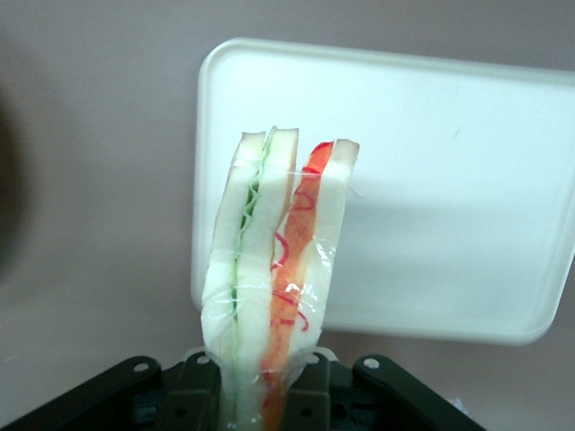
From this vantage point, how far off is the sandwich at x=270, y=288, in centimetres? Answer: 11.4cm
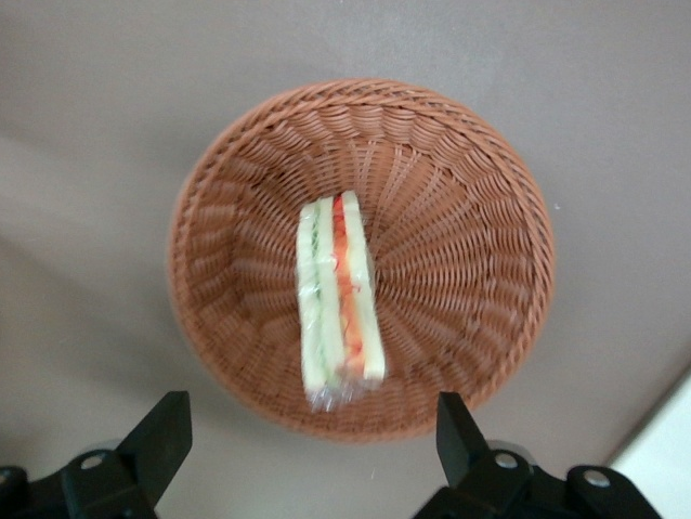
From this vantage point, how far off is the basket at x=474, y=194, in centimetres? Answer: 32.9cm
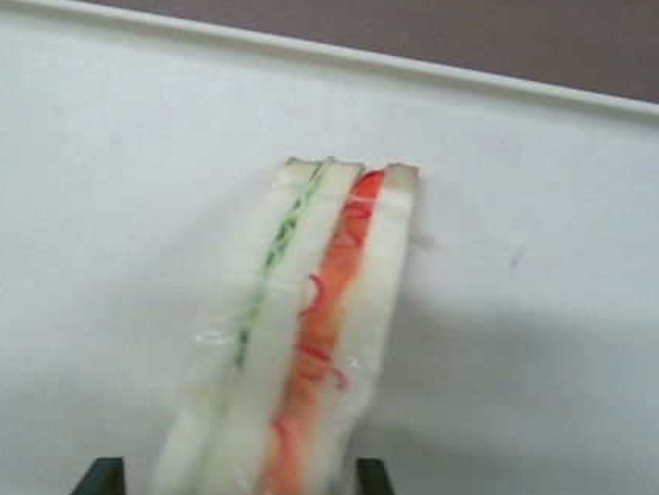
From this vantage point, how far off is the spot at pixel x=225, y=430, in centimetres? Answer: 15.1cm
